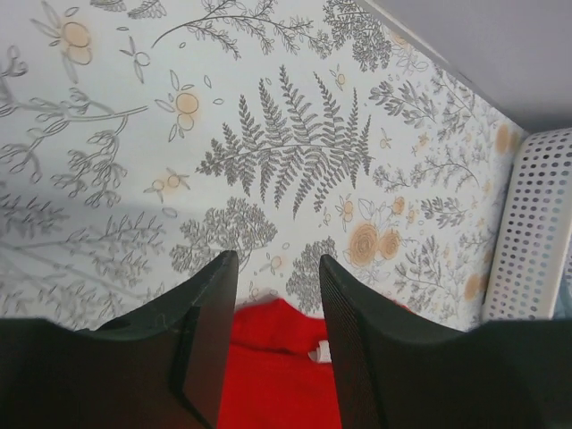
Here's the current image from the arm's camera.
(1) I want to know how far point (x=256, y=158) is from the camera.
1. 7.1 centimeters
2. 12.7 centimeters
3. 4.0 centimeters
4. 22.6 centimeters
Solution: 4
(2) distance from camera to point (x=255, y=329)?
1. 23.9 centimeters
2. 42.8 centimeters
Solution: 1
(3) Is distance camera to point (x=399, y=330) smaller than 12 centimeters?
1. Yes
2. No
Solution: 1
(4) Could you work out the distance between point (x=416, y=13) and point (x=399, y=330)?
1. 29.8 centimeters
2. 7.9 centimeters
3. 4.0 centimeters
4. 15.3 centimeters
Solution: 1
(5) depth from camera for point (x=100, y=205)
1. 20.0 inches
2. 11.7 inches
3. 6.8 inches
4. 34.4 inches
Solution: 3
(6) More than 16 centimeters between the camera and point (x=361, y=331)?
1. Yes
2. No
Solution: 2
